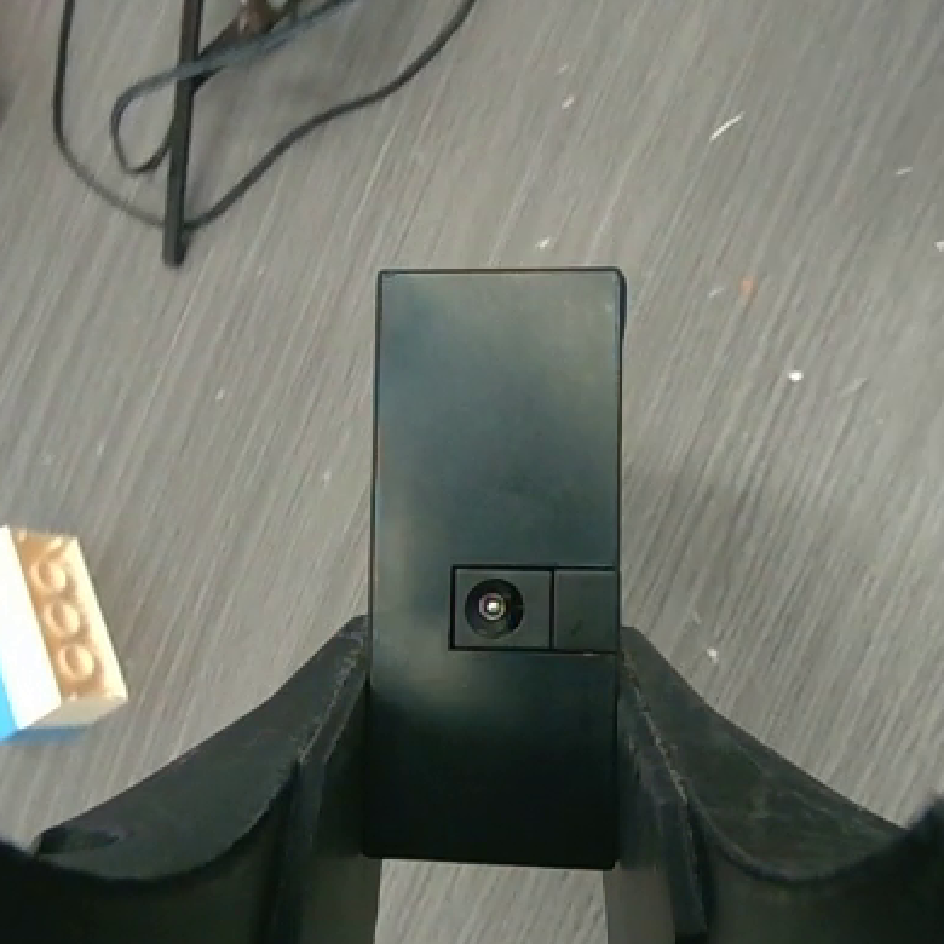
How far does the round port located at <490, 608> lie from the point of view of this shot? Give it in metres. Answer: Estimated at 0.11 metres.
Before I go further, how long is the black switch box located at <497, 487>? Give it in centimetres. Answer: Roughly 6 centimetres.
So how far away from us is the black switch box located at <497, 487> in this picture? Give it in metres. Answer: Roughly 0.11 metres from the viewpoint.
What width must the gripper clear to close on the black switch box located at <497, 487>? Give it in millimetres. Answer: I'd put it at 27 millimetres.
